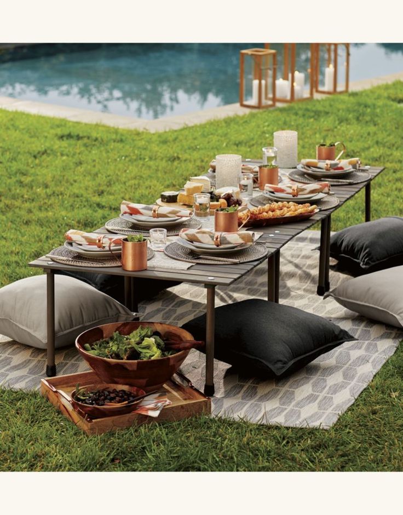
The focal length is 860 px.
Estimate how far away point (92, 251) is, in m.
3.492
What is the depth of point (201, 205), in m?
4.086
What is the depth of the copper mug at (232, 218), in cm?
371.9
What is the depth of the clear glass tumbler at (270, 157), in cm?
479.3
